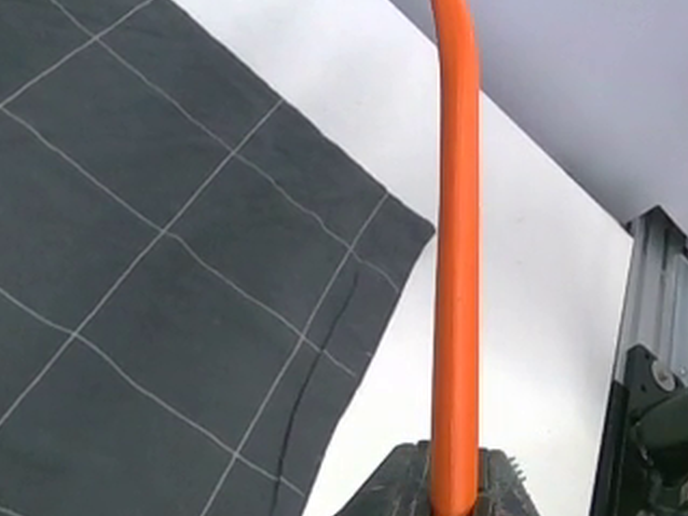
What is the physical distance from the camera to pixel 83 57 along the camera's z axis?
20.38 inches

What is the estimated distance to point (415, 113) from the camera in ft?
2.27

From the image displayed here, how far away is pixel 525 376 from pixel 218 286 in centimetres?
23.9

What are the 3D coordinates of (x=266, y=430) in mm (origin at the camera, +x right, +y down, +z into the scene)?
(-40, 90, 446)

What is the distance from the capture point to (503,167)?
73.0 centimetres

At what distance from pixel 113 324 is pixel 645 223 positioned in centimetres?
58.7

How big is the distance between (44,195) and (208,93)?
5.75 inches

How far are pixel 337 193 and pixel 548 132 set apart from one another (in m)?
0.33

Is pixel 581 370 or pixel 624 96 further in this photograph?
pixel 624 96

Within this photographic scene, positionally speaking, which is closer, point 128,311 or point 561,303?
point 128,311

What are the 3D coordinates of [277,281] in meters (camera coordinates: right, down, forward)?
(-0.038, 0.015, 0.508)

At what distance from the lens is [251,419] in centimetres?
44.5

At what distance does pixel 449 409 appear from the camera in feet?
0.36

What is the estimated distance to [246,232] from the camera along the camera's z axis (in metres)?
0.52

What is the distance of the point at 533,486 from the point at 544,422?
0.06m

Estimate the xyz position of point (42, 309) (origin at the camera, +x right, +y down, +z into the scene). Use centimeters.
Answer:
(-13.7, 2.5, 41.5)

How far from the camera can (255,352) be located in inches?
18.52

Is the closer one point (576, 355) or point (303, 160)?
point (303, 160)

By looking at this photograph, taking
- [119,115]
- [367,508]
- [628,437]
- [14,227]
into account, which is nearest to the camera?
[367,508]

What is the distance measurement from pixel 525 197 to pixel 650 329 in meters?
0.17

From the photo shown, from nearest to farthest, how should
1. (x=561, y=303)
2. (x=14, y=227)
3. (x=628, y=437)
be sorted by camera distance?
(x=14, y=227), (x=628, y=437), (x=561, y=303)

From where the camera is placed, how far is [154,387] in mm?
425

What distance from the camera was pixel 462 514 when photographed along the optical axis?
10.5cm
